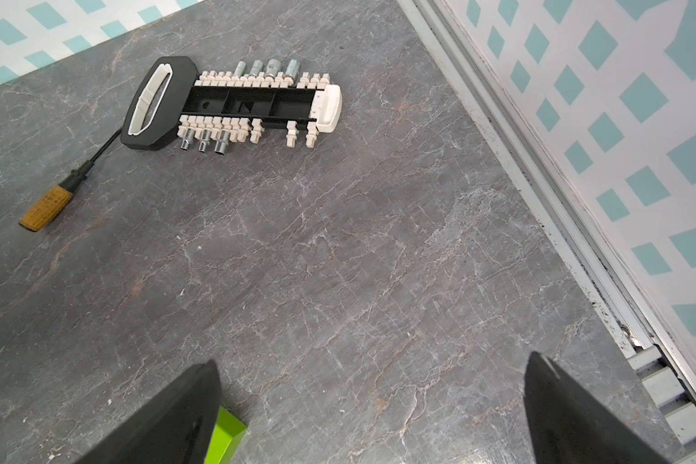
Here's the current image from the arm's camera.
Q: 160 mm forward along the gripper axis — would that still leave it short of the green block @ 230,429? Answer yes or no.
A: no
Q: The gripper must shift which way to line up with the green block @ 230,429, left or right?
A: left
Q: How far is the green block @ 230,429 displaced vertically from the end effector's aim, in the end effector frame?
A: 195 mm down
